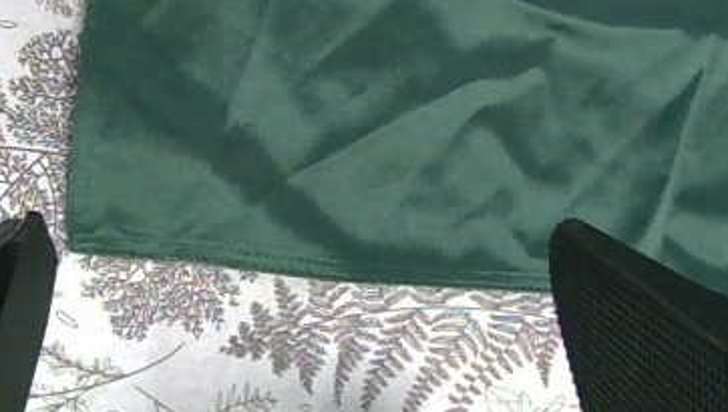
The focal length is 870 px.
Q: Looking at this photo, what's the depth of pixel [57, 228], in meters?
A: 0.282
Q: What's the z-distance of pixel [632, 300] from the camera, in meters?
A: 0.114
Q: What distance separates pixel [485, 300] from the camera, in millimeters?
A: 352
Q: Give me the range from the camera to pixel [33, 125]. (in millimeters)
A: 272
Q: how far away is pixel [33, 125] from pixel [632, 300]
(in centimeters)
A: 21.5
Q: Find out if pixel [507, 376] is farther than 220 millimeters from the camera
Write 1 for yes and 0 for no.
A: 1
